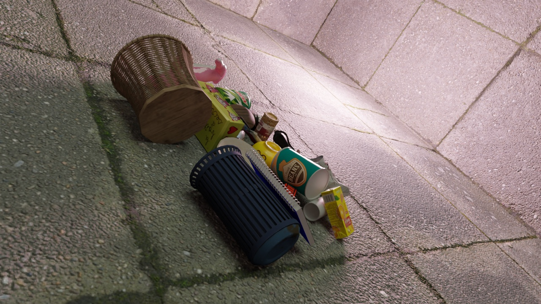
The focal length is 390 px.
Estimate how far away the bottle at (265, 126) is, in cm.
129.5
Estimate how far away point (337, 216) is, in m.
1.055
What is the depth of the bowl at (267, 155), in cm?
119.6
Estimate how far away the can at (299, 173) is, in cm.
112.3
